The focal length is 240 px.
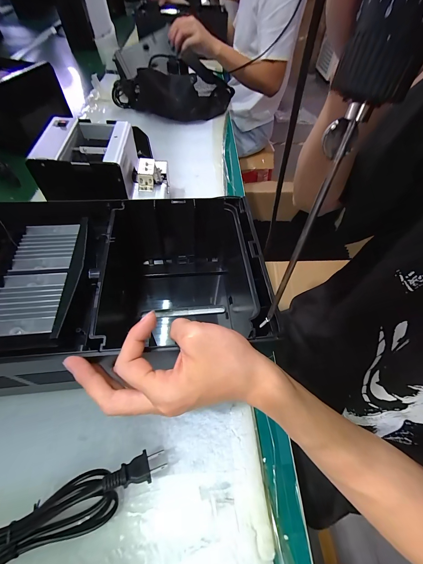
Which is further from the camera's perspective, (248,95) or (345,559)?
(248,95)

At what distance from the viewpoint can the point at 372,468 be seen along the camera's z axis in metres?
0.182

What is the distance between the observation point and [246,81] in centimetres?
84.0

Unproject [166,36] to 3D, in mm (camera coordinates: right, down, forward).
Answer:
(-135, -734, 724)

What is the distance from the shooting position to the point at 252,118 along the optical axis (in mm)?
1080

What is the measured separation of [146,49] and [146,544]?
110.4cm

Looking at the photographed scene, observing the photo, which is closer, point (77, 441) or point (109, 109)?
point (77, 441)

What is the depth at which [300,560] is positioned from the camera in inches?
9.14

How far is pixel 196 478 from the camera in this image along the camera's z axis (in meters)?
0.259

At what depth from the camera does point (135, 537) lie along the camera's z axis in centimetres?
23.1

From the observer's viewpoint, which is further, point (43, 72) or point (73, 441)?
point (43, 72)

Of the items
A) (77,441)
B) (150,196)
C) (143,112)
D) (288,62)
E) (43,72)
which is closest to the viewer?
(77,441)

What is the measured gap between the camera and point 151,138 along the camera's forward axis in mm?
623

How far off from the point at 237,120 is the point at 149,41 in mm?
489

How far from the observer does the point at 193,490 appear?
25.3 centimetres

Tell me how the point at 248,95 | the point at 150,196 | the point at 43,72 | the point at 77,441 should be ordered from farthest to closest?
the point at 248,95
the point at 43,72
the point at 150,196
the point at 77,441

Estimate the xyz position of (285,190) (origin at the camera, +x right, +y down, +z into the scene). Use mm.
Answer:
(330, -410, 1086)

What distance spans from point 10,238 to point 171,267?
0.207m

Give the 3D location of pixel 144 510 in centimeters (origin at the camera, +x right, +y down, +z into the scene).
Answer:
(-6.7, 22.9, 24.3)

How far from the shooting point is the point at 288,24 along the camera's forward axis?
2.532 feet

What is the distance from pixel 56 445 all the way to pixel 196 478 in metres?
0.158

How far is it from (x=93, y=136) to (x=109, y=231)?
9.85 inches

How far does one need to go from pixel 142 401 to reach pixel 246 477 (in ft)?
0.550
